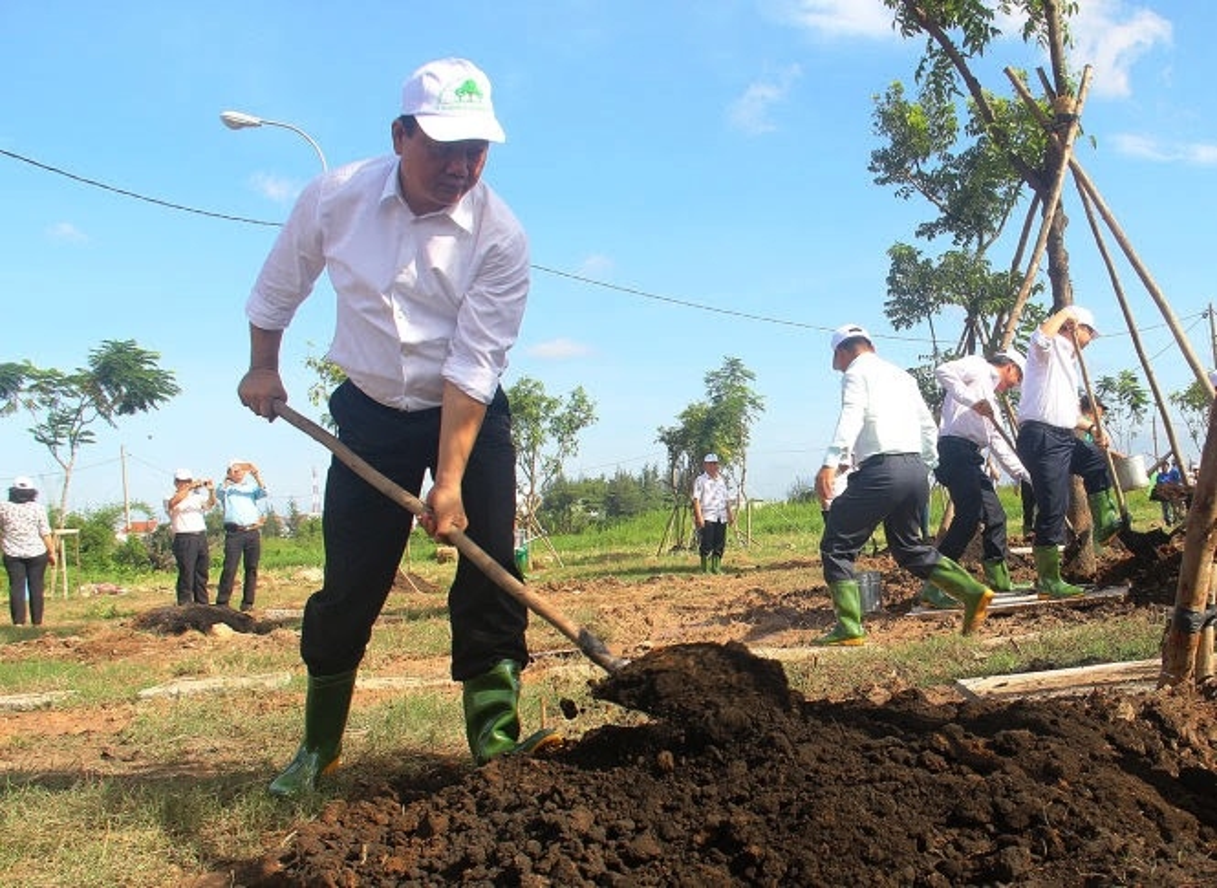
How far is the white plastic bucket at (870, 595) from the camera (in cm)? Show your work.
Edge pixels: (868, 570), (873, 614)
Physical size ≈ 32.0 cm
Size in the image = sqrt((873 - 868)^2 + (614 - 570)^2) = 44 px
Focal length ≈ 1120 px
Distance = focal length * physical size / size in the image = 1120 * 32.0 / 44 = 814.5 cm
